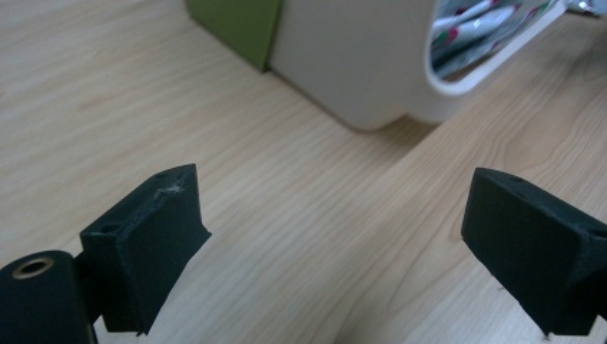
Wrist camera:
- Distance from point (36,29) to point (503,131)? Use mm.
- 385 mm.
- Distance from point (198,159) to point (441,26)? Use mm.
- 146 mm.
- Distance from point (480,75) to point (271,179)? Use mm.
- 114 mm.
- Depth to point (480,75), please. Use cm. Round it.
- 14 cm.
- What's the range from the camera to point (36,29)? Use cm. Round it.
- 27 cm.
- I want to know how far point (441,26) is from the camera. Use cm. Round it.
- 14 cm.
